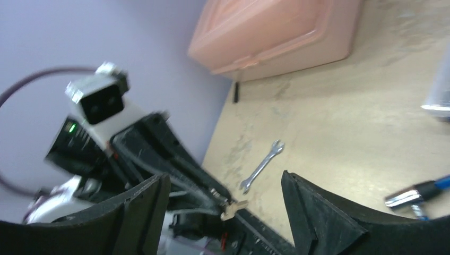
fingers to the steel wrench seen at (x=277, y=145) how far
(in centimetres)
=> 42.4
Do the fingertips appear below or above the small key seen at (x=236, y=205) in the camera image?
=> above
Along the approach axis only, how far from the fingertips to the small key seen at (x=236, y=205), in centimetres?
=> 1.5
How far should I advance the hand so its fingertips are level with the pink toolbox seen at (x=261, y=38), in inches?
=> 14.9
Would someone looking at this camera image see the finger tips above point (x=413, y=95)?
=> no
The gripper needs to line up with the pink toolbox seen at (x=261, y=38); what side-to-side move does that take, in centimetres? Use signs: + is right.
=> 7.0
